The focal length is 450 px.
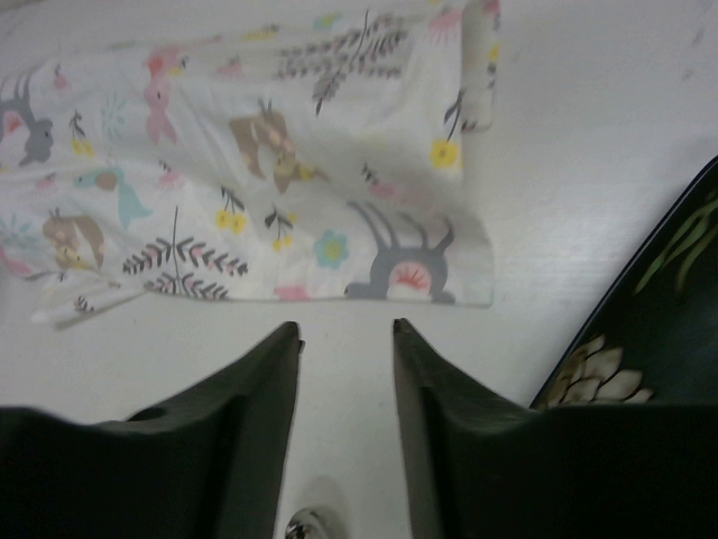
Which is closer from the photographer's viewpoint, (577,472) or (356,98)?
(577,472)

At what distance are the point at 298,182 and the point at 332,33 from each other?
0.396ft

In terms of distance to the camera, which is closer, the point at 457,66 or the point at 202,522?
the point at 202,522

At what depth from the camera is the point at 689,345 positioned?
20.9cm

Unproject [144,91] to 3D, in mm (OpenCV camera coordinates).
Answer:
(-151, -126, 305)

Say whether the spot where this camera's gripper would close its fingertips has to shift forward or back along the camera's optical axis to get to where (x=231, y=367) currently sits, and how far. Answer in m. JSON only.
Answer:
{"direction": "back", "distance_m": 0.046}

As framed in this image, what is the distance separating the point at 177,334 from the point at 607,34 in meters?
0.341

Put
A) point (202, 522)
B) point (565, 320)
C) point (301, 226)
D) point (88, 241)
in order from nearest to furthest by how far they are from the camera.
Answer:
point (202, 522) → point (565, 320) → point (301, 226) → point (88, 241)

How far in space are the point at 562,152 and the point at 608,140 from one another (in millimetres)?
24

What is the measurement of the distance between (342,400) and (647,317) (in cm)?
17.4

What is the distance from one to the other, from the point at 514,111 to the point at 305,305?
17.7 centimetres

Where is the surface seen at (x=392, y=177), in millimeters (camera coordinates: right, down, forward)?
(17, -51, 238)

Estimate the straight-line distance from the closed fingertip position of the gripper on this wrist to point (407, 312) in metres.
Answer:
0.124

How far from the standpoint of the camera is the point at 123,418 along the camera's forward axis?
13.36 inches

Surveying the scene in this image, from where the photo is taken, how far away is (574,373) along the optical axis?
216 mm

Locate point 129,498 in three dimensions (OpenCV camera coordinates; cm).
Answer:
(-2.5, 2.5, 4.8)

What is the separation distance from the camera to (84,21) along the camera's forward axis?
424 millimetres

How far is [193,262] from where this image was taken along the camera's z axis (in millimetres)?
333

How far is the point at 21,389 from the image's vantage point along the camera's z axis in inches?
15.18

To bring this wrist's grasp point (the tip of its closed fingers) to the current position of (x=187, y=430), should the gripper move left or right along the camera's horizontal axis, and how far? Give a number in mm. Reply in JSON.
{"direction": "left", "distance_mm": 19}

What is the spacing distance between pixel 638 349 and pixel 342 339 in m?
0.162

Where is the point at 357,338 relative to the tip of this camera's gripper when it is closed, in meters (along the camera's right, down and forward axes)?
(0.003, 0.022, 0.129)

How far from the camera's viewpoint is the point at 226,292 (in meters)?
0.318

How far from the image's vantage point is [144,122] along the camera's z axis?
318mm

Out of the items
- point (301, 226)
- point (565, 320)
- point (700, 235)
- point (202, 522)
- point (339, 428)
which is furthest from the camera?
point (301, 226)

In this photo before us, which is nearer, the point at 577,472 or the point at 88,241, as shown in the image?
the point at 577,472

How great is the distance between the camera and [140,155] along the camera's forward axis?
34.6 cm
